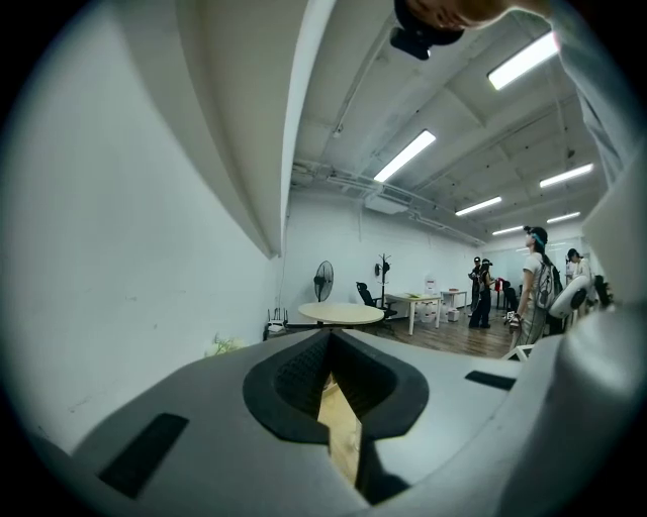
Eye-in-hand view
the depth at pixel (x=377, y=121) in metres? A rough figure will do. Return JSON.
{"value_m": 1.6}

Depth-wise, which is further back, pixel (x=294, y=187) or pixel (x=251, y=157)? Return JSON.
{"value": "pixel (x=294, y=187)"}

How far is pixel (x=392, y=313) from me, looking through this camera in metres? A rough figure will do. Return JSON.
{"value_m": 2.7}

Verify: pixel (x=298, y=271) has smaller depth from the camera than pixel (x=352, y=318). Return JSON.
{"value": false}

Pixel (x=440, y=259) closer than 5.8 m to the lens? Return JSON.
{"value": true}

